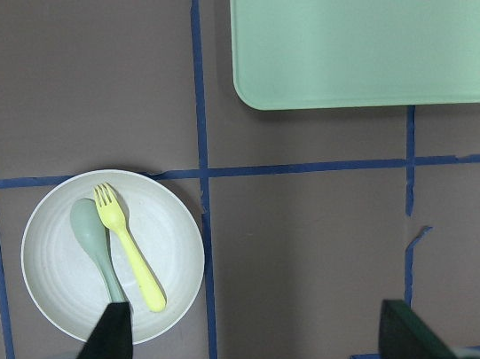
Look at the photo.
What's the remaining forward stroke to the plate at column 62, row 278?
About 29.9 centimetres
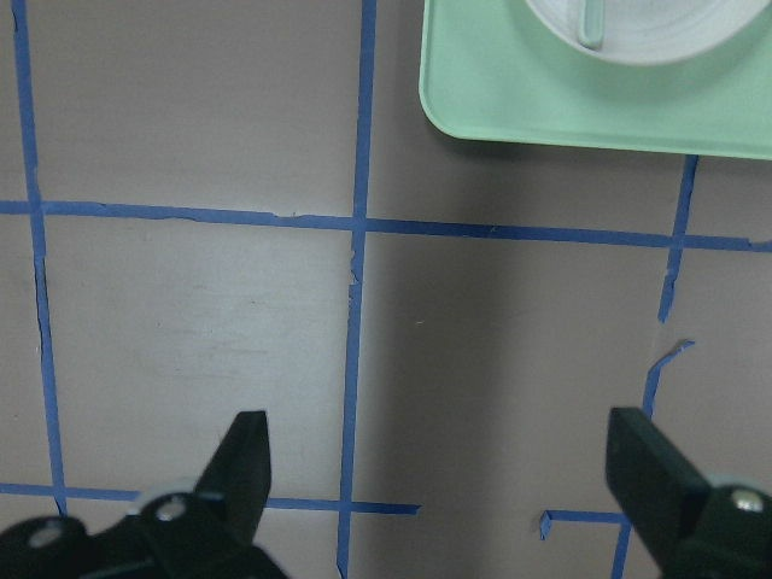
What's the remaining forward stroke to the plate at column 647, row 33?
About 27.0 centimetres
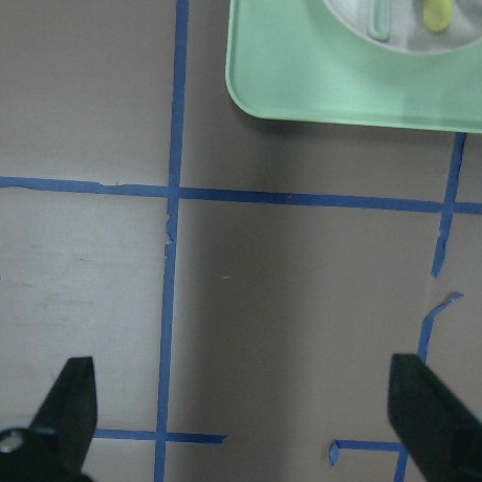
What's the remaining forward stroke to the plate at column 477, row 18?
About 26.5 centimetres
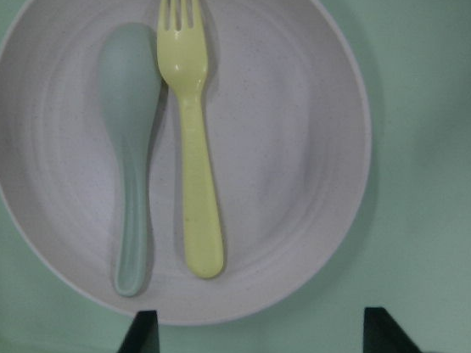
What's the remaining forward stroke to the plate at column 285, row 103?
About 5.9 centimetres
